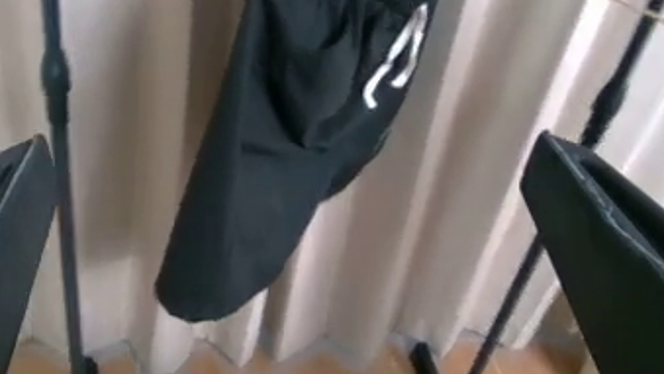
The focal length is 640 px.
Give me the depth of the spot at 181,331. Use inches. 52.5 inches.
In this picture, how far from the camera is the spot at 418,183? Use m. 1.191 metres.
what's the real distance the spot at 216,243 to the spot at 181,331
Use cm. 71.4 centimetres.
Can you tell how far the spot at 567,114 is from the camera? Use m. 1.268 metres.
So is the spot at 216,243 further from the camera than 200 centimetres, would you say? No.
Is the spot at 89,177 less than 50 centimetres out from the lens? No.
